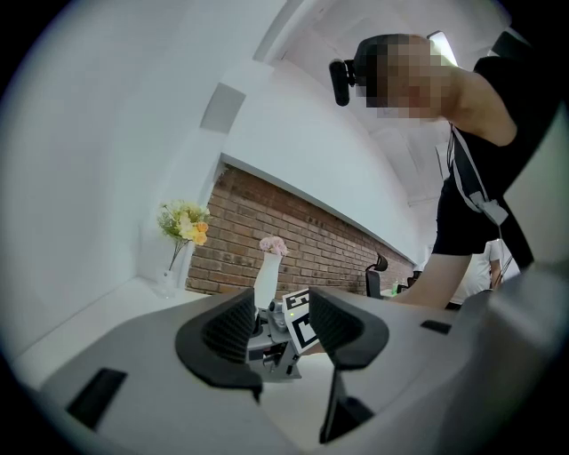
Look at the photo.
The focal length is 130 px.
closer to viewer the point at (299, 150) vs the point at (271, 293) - The point at (271, 293).
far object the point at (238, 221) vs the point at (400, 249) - The point at (400, 249).
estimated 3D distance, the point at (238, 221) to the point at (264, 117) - 0.697 meters.
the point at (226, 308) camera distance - 0.075 meters.
